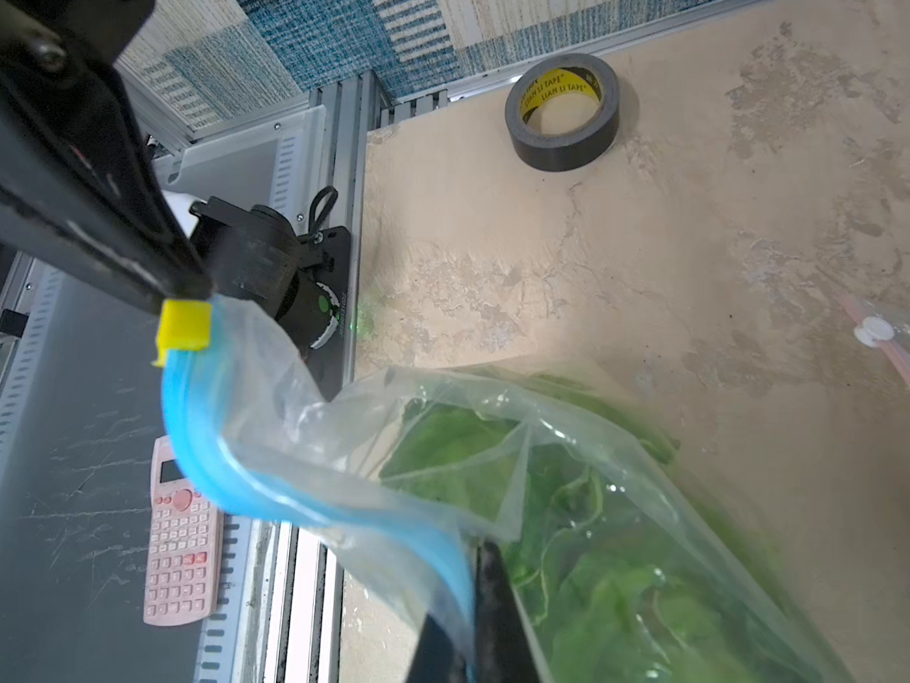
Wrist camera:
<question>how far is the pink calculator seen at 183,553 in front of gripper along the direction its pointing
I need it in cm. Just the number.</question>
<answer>20.2</answer>
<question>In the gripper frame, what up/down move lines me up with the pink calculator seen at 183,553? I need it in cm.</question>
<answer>25.2 down</answer>
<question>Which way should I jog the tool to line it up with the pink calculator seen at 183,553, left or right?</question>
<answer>left</answer>
